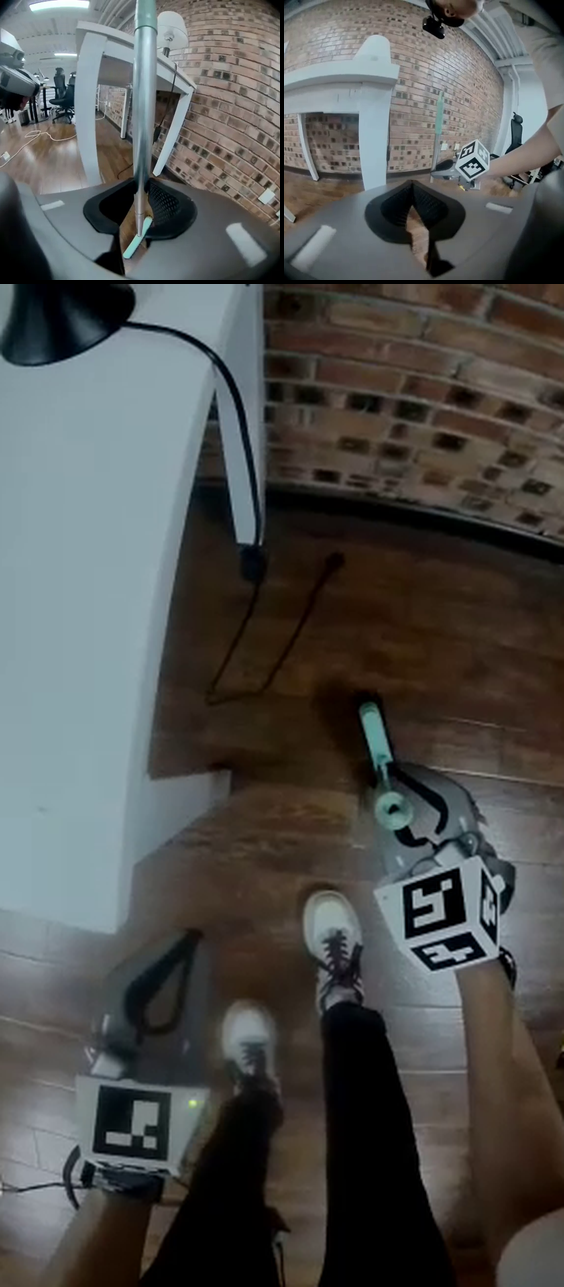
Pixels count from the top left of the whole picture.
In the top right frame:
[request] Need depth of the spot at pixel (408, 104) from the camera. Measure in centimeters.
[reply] ~70.5 centimeters.
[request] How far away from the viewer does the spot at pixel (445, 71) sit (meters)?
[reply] ~0.782 meters.
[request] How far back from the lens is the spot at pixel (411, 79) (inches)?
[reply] ~25.3 inches.
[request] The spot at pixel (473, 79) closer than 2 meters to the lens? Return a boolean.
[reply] True
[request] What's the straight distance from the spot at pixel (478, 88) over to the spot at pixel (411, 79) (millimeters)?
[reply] ~1169 millimeters.
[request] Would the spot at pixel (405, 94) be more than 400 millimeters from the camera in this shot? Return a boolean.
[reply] True
